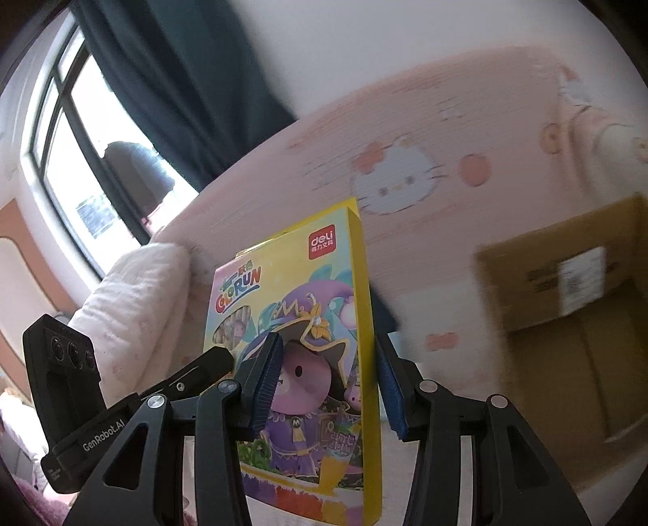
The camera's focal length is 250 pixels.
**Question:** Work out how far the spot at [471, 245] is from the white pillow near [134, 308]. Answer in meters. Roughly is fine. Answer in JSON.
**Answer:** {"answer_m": 0.79}

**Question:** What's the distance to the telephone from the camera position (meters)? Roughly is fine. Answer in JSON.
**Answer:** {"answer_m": null}

